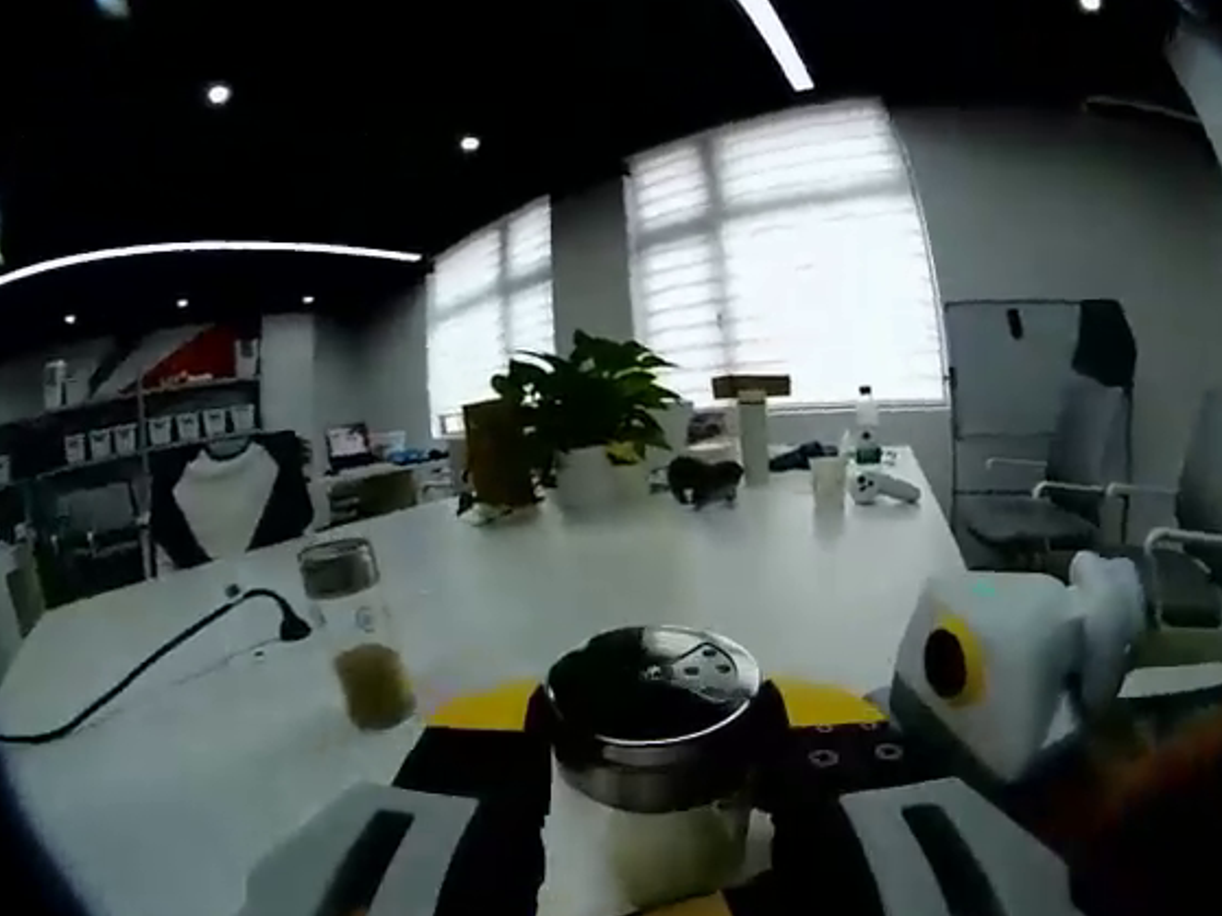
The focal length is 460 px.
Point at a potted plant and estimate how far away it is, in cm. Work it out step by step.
Pixel: (578, 412)
Endpoints: (570, 355), (637, 493)
Apparent size = √((637 − 570)² + (493 − 355)²) = 153 px
Physical size ≈ 31.4 cm
Depth = focal length × physical size / apparent size = 460 × 31.4 / 153 = 94.4 cm
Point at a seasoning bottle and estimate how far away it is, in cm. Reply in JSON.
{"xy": [650, 689], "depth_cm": 9.7}
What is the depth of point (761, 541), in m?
0.619
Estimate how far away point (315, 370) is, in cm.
390.6
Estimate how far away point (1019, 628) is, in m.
0.088
